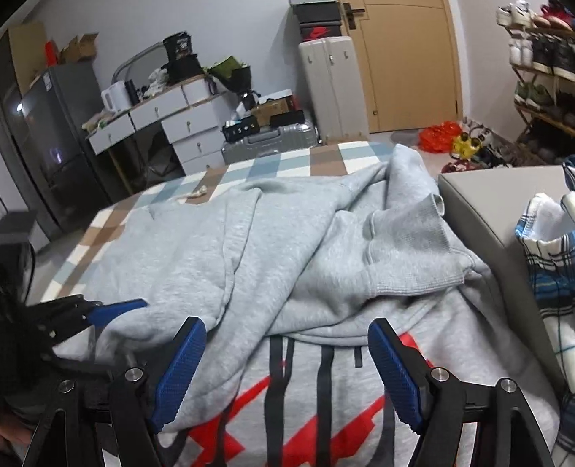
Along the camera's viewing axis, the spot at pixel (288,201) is 11 in out.
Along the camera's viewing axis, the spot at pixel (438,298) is 7 in out.
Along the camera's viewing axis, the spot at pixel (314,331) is 8 in out.
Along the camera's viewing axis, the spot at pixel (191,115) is 49 in out.
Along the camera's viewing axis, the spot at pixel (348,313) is 8 in out.
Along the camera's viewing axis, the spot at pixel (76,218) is 62 in out.
